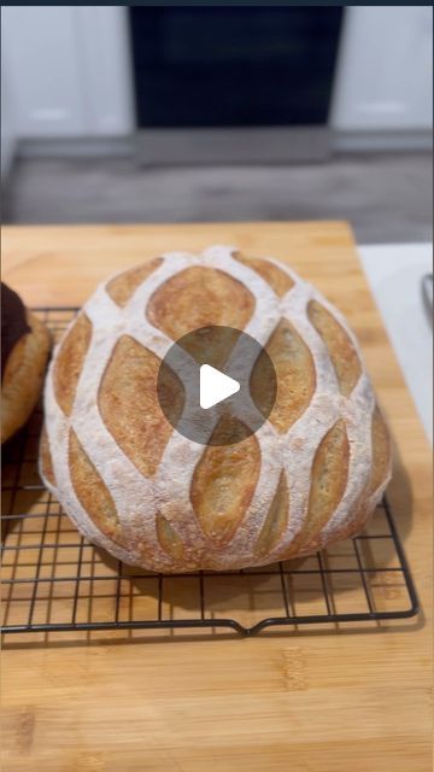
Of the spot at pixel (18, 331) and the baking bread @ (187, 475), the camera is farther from the spot at pixel (18, 331).
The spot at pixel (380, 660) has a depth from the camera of 68.2 centimeters.
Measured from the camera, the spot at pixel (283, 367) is 70.8 centimeters away.
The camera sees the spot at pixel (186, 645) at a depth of 68.4 centimeters.
